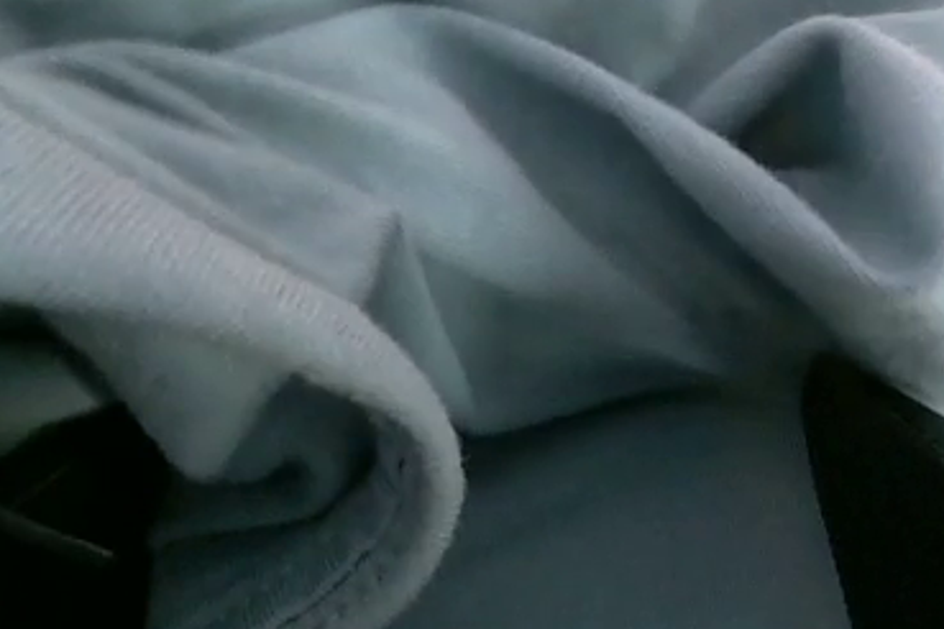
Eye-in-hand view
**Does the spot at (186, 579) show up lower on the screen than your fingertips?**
yes

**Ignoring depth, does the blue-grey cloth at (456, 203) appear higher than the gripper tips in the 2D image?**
yes

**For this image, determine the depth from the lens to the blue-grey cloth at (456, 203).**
5 in

